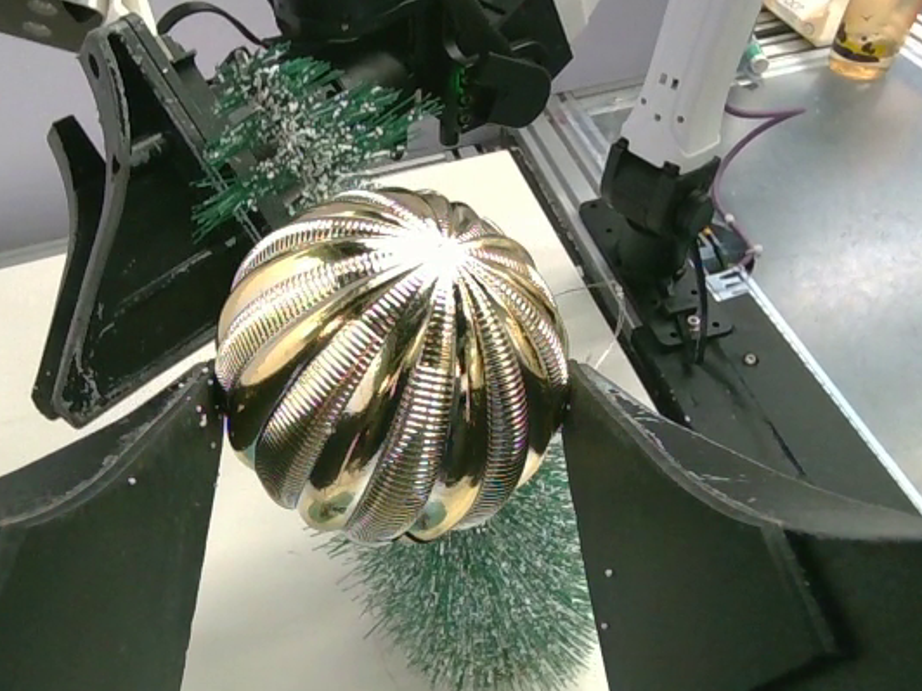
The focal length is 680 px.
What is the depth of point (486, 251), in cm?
13.7
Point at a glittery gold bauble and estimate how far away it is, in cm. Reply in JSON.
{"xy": [390, 355], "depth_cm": 12.6}
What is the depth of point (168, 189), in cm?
22.8
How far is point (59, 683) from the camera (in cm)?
7.4
